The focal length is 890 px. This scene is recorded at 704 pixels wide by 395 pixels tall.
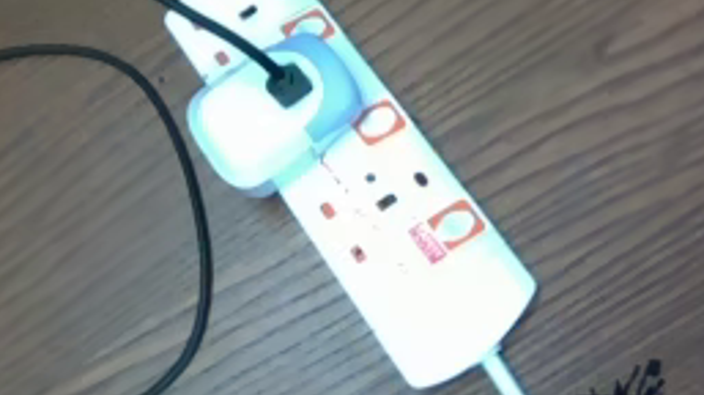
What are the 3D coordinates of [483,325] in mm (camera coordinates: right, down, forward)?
(49, 49, 372)

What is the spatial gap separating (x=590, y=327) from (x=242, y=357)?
0.475 ft

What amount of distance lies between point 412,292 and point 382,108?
80mm

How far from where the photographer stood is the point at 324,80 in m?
0.36

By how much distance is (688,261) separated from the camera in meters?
0.40

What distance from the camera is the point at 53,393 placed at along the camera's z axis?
41.0 centimetres

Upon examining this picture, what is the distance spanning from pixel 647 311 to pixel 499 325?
63mm

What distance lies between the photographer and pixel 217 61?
0.41m

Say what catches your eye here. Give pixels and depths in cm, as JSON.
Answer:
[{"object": "charger", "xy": [283, 78], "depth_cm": 35.9}, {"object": "socket", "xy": [395, 220], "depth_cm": 38.2}]

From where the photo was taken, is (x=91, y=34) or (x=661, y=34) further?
(x=91, y=34)

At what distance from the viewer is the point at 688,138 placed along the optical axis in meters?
0.40

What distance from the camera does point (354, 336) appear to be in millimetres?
402

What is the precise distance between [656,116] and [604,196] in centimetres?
4.0

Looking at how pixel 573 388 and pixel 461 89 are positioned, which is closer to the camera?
pixel 573 388

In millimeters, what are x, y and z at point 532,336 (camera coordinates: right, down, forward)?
(71, 56, 396)

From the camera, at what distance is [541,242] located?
402 millimetres

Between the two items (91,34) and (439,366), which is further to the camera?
(91,34)

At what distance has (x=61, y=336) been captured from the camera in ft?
1.36
